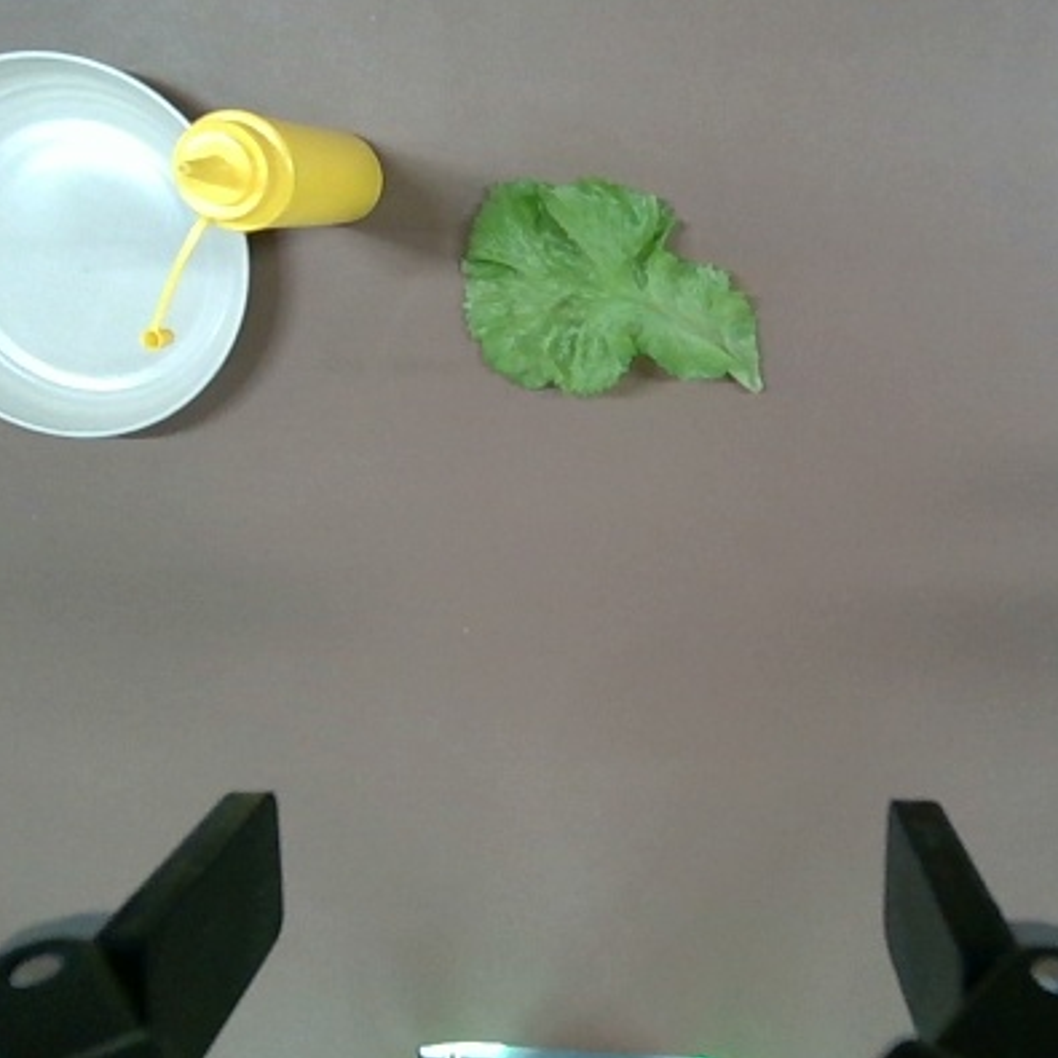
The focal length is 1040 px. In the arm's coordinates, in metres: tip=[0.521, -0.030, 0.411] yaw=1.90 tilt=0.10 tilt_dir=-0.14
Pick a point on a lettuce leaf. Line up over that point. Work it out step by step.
Lettuce leaf: pixel (601, 295)
Where the gripper would land: (664, 404)
Error right in the image ~ -0.032 m
Error up in the image ~ 0.061 m
Image right, in the arm's axes = (cos(yaw), sin(yaw)) = (cos(1.90), sin(1.90)) = (-0.323, 0.946)
Image up, in the arm's axes = (-sin(yaw), cos(yaw)) = (-0.946, -0.323)
Move = error right * image right + error up * image up = -0.032 * (-0.323, 0.946) + 0.061 * (-0.946, -0.323) = (-0.047, -0.050) m
New position = tip + move = (0.521, -0.030) + (-0.047, -0.050) = (0.474, -0.080) m
Length of the move = sqrt((-0.047)**2 + (-0.050)**2) = 0.069 m
Lined up before moving (within 0.02 m)? 0.069 >= 0.02, so no
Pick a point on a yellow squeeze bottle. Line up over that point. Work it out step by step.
Yellow squeeze bottle: pixel (279, 175)
Where the gripper would land: (664, 404)
Error right in the image ~ -0.149 m
Error up in the image ~ 0.117 m
Image right, in the arm's axes = (cos(yaw), sin(yaw)) = (cos(1.90), sin(1.90)) = (-0.323, 0.946)
Image up, in the arm's axes = (-sin(yaw), cos(yaw)) = (-0.946, -0.323)
Move = error right * image right + error up * image up = -0.149 * (-0.323, 0.946) + 0.117 * (-0.946, -0.323) = (-0.063, -0.179) m
New position = tip + move = (0.521, -0.030) + (-0.063, -0.179) = (0.458, -0.209) m
Length of the move = sqrt((-0.063)**2 + (-0.179)**2) = 0.190 m
Lined up before moving (within 0.02 m)? 0.190 >= 0.02, so no
